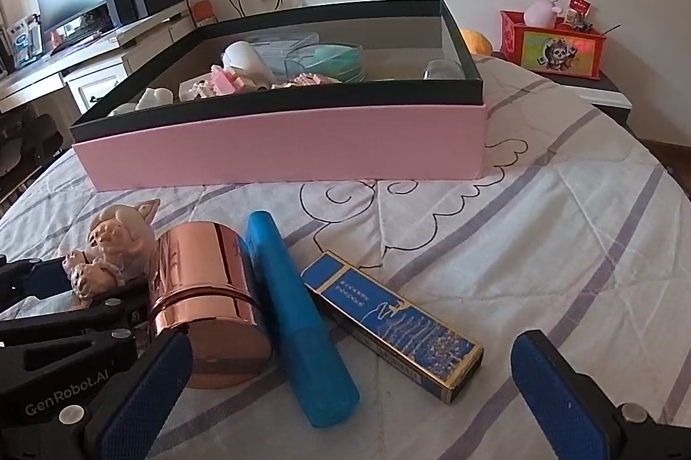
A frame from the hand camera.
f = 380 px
I want the one farther from the camera, the shiny rose-gold cup or the red box at (564, 51).
Options: the red box | the shiny rose-gold cup
Answer:
the red box
Width of the blue box at (399, 331) please.
Options: 1.0 centimetres | 9.3 centimetres | 4.5 centimetres | 2.2 centimetres
Answer:
2.2 centimetres
Could you estimate how far the blue box at (399, 331) is from the camera?
Options: 12.9 centimetres | 5.9 centimetres
Answer:
12.9 centimetres
